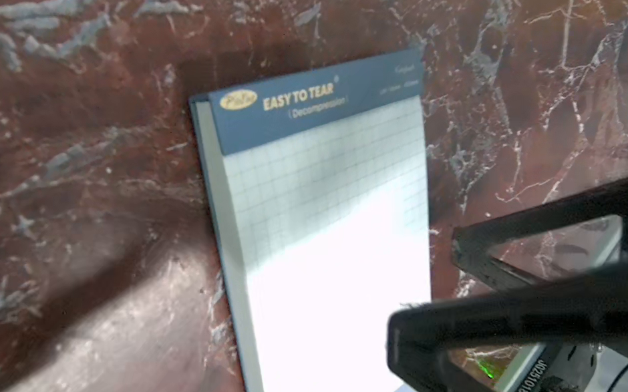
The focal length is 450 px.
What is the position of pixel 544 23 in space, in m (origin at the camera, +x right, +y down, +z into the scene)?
(0.130, -0.091, 0.267)

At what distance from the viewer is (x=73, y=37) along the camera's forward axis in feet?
0.35

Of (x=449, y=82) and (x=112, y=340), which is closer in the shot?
(x=112, y=340)

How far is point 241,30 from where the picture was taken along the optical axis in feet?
0.45

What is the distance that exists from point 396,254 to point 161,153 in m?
0.10

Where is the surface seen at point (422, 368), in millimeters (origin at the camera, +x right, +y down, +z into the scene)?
(27, 41, 116)

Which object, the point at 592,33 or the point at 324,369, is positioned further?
the point at 592,33

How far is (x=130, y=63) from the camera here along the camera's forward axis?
0.12 metres

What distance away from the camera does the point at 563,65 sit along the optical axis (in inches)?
11.51

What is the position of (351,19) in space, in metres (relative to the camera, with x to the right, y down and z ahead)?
(0.013, -0.060, 0.166)

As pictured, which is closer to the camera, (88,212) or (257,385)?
(88,212)

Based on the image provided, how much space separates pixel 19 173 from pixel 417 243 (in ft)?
0.48

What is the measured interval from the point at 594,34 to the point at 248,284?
0.30 m

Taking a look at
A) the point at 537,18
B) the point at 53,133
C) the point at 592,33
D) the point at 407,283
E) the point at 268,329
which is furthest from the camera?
the point at 592,33

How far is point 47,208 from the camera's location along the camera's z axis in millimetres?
107

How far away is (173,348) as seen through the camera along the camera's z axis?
135 mm

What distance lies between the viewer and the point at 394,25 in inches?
7.17

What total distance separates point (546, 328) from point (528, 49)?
0.672 ft

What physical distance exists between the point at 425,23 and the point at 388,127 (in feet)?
0.18

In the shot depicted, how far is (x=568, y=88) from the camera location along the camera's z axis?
30.1 centimetres

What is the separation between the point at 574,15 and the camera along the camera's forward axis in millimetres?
292

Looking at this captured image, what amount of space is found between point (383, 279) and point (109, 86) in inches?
4.71

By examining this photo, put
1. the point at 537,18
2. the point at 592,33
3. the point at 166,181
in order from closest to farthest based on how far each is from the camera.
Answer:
the point at 166,181 → the point at 537,18 → the point at 592,33
